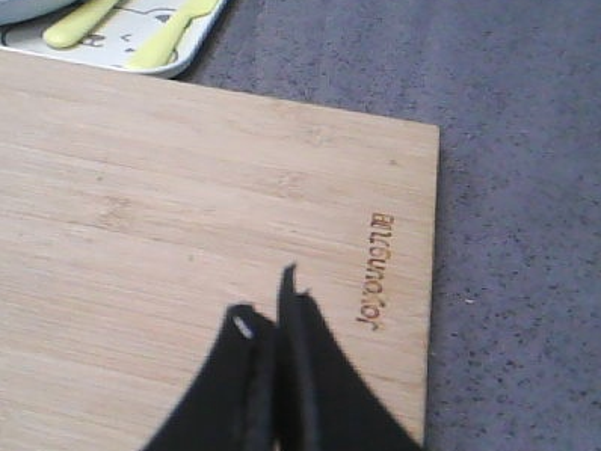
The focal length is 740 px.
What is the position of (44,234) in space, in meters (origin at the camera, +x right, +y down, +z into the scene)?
(-0.110, 0.004, 0.317)

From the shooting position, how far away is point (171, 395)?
10.49 inches

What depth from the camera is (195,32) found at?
1.613 ft

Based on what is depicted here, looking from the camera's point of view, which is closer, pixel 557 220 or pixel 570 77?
pixel 557 220

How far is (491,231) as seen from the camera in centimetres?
37.6

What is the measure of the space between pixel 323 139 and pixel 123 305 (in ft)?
0.486

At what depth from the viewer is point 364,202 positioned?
1.163 ft

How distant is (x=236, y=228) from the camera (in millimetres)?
333

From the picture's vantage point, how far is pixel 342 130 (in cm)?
39.9

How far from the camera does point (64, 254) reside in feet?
1.019

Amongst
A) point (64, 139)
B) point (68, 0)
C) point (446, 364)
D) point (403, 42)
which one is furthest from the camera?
point (403, 42)

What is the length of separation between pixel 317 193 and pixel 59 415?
0.156 m

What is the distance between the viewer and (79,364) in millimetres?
272

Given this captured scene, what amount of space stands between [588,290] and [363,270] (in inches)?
4.27

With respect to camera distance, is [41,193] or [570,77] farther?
[570,77]

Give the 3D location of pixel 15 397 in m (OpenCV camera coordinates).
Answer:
(-0.098, 0.059, 0.260)

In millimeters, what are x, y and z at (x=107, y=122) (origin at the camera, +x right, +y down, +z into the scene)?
(-101, -54, 383)

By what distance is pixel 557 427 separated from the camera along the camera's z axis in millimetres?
295

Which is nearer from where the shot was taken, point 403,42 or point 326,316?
point 326,316

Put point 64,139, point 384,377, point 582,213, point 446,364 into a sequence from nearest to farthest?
point 384,377, point 446,364, point 64,139, point 582,213

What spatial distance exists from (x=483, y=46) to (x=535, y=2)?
10.0 cm

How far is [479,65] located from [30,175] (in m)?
0.307

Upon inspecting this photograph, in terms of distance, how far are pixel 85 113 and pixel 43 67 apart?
0.183ft
